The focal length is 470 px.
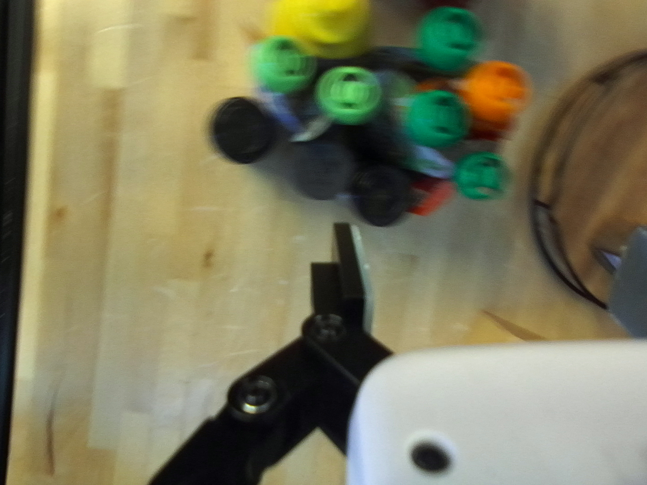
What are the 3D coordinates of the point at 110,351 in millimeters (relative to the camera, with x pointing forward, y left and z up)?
(437, 202, -103)

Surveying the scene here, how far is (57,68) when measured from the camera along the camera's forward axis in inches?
15.21

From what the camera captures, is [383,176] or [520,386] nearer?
[520,386]

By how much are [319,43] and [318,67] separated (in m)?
0.015

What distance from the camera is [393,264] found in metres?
0.452

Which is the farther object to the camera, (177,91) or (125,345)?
(125,345)

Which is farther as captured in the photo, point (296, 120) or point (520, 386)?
point (296, 120)

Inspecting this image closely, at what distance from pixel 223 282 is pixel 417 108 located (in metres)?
0.250

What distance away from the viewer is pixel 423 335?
0.469 meters

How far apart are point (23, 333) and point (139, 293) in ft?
0.376

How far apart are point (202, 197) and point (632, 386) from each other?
14.91 inches

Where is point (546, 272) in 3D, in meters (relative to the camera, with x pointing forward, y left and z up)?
(0.470, -0.216, -0.029)

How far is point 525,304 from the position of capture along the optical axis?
47.4cm

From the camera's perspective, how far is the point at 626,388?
84 mm

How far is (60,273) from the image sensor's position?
1.374ft

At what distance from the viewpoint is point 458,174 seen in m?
0.295

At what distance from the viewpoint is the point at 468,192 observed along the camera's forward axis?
0.296 meters

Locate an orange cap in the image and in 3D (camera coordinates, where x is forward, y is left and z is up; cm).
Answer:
(495, 94), at (27.3, -9.8, 8.4)
